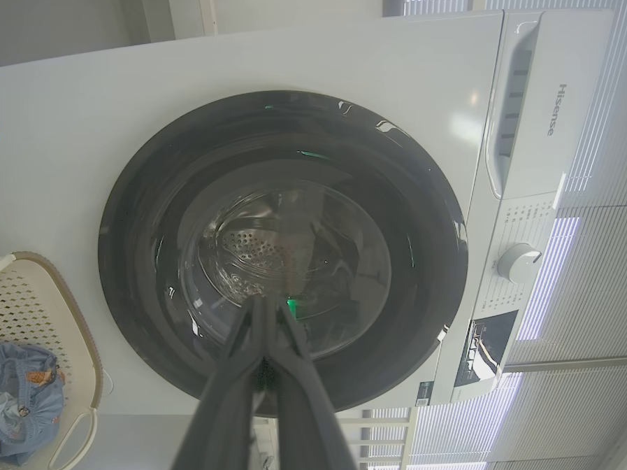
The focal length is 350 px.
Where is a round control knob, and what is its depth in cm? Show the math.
Location: (516, 261)
Opposite edges: (509, 280), (528, 244)
Span in pixels = sqrt((528 - 509)^2 + (280 - 244)^2) = 41 px
Actual span: about 5.1 cm
Depth = focal length * actual span / span in pixels = 350 * 5.1 / 41 = 43.5 cm
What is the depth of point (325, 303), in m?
0.520
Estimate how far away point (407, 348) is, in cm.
46.7
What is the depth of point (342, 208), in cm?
43.5
